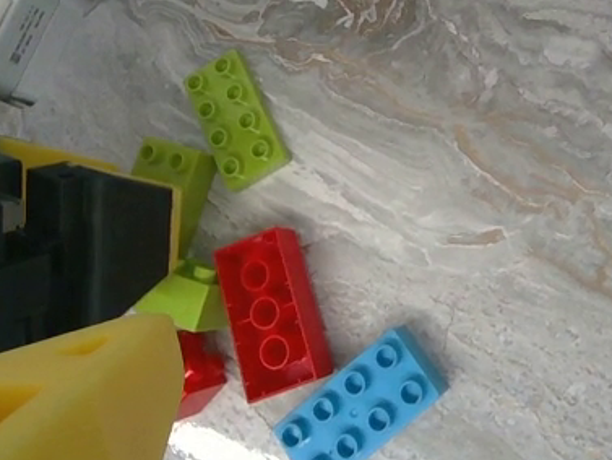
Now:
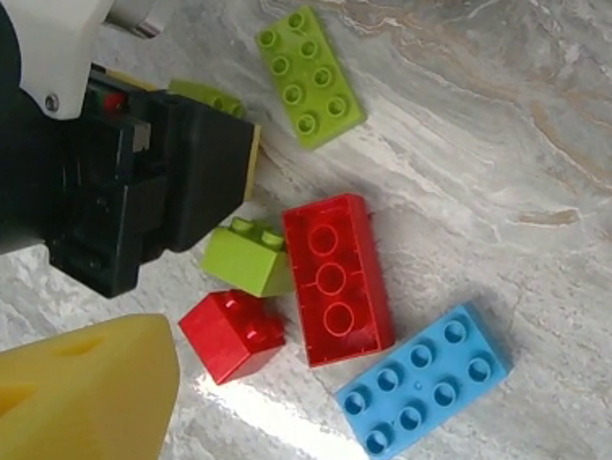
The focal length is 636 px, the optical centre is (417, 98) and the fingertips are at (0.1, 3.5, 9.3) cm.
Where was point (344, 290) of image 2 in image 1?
[278, 323]
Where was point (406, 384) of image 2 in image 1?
[342, 412]
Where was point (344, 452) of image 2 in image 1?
out of view
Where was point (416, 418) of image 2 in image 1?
[352, 445]
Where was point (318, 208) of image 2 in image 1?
[249, 245]
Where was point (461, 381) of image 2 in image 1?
[395, 404]
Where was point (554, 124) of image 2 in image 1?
[477, 147]
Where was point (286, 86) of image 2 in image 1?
[212, 130]
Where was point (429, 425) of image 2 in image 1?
[366, 451]
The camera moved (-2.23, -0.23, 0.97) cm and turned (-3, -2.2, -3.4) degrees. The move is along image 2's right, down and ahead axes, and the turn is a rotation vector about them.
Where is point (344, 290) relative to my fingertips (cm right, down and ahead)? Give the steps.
Same point in image 1: (278, 323)
Lens distortion: small
Without the rotation = (278, 323) rotated by (3, 2.2, 3.4) degrees = (294, 277)
Disparity in x = 294 - 344 = -50 px
Pixels from centre = 294 - 417 = -123 px
Depth = (focal length · move right - pixels from centre · move ahead) / disparity = (636 · (-2.23) - (-123) · 0.97) / (-50) = (-1418.28 - (-119.31)) / (-50) = -1298.97 / (-50) = 26.0 cm
Right of the camera = (x - centre x) · depth / focal length = (344 - 417) · 26.0 / 636 = -3.0 cm
Down from the camera = (y - centre y) · depth / focal length = (290 - 98) · 26.0 / 636 = 7.8 cm
From the fingertips = (right, down, depth) - fingertips = (-3.0, 7.8, 26.0) - (0.1, 3.5, 9.3) = (-3.1, 4.3, 16.7) cm
Between the fingers? no
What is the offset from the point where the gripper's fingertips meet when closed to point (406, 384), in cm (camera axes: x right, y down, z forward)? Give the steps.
Same point in image 1: (342, 412)
Lens distortion: small
Without the rotation = (342, 412) rotated by (3, 2.2, 3.4) degrees = (351, 366)
Disparity in x = 351 - 406 = -55 px
Pixels from centre = 351 - 417 = -66 px
Depth = (focal length · move right - pixels from centre · move ahead) / disparity = (636 · (-2.23) - (-66) · 0.97) / (-55) = (-1418.28 - (-64.02)) / (-55) = -1354.26 / (-55) = 24.6 cm
Right of the camera = (x - centre x) · depth / focal length = (406 - 417) · 24.6 / 636 = -0.4 cm
Down from the camera = (y - centre y) · depth / focal length = (384 - 98) · 24.6 / 636 = 11.1 cm
From the fingertips = (right, down, depth) - fingertips = (-0.4, 11.1, 24.6) - (0.1, 3.5, 9.3) = (-0.5, 7.6, 15.3) cm
Between the fingers? no
